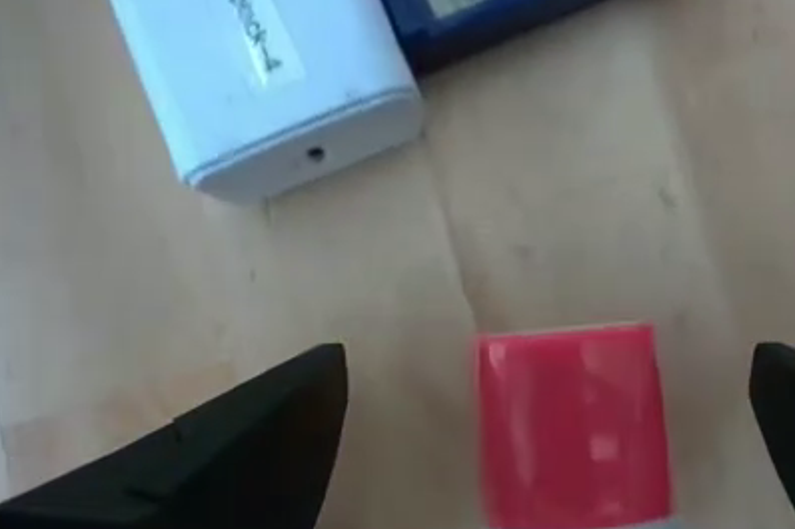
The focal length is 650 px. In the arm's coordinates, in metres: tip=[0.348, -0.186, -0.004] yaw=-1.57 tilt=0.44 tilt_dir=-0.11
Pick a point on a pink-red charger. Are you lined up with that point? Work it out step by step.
Pink-red charger: at (574, 442)
Spot straight below the gripper: (555, 366)
Offset right in the image ≈ -0.001 m
Offset up in the image ≈ -0.008 m
Image right, in the arm's axes = (cos(yaw), sin(yaw)) = (cos(-1.57), sin(-1.57)) = (0.001, -1.000)
Image up, in the arm's axes = (-sin(yaw), cos(yaw)) = (1.000, 0.001)
Move = offset right × image right + offset up × image up = -0.001 × (0.001, -1.000) + (-0.008) × (1.000, 0.001) = (-0.008, 0.001) m
New position = tip + move = (0.348, -0.186) + (-0.008, 0.001) = (0.340, -0.185) m
Distance to move = √((-0.008)² + 0.001²) = 0.008 m
Lined up (within 0.02 m)? 0.008 < 0.02, so yes
